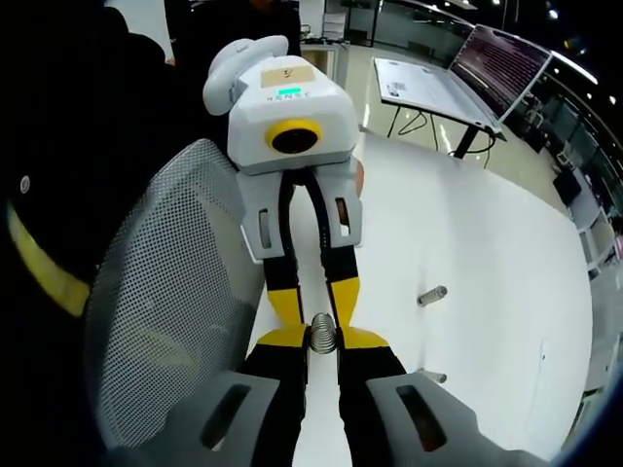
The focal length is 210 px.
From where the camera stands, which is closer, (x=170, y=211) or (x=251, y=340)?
(x=170, y=211)

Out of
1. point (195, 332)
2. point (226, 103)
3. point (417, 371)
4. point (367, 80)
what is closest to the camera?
point (226, 103)

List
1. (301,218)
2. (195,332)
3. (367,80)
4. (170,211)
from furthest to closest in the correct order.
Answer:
(367,80), (301,218), (195,332), (170,211)

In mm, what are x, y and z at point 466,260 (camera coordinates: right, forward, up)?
(250, 283, -39)

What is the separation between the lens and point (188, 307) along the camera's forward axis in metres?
0.179

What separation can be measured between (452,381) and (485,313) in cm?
12.4

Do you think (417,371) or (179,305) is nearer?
(179,305)

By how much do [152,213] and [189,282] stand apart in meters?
0.082

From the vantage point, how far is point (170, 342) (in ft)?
0.495

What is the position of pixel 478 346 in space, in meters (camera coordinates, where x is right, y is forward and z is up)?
(0.246, 0.212, -0.169)

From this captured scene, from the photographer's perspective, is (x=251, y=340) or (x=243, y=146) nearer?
(x=243, y=146)

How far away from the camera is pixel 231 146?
0.310 feet

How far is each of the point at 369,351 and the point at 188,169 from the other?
0.211 m

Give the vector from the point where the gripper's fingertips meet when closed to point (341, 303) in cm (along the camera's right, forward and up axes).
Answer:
(1.2, 1.4, 1.5)

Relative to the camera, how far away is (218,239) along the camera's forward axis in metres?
0.217

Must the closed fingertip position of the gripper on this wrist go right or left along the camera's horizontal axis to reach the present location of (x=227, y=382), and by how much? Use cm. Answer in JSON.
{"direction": "left", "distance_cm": 3.5}

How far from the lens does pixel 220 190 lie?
207 millimetres

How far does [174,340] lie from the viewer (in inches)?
6.15

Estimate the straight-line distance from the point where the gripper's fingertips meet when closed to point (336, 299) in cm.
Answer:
2.5

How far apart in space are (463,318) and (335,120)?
31.5 centimetres

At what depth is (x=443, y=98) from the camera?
0.961 ft

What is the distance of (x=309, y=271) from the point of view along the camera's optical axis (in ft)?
0.905

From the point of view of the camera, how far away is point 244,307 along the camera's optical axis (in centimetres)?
26.1

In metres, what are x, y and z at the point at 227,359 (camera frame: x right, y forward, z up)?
(-0.122, 0.220, -0.163)

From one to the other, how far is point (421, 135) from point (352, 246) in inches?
84.64

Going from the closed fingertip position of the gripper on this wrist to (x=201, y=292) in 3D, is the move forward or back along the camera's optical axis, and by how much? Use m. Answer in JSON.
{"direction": "forward", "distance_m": 0.072}

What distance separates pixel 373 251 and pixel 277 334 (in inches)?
8.75
